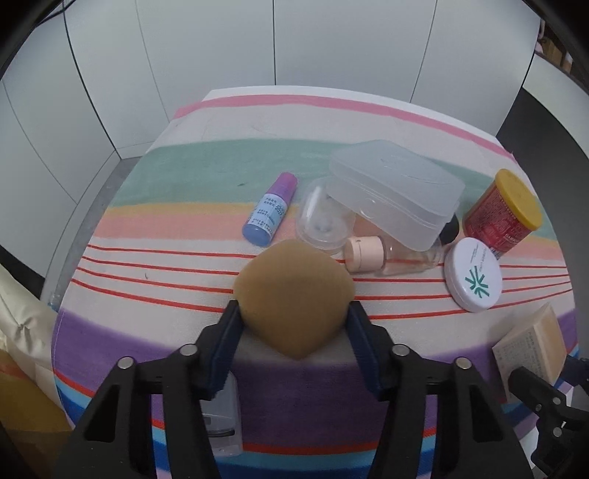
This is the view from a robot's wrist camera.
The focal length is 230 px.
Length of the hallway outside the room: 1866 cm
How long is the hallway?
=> 1866 cm
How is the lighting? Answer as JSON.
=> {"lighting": "soft and even, slightly dim"}
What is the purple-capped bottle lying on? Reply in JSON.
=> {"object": "purple-capped bottle", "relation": "on", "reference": "striped surface"}
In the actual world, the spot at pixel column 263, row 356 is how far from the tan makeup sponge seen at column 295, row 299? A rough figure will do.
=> Somewhere around 40 mm.
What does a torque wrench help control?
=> It helps control how tightly a bolt or nut is turned.
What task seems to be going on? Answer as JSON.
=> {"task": "picking up or placing a rounded tan object with a gripper"}
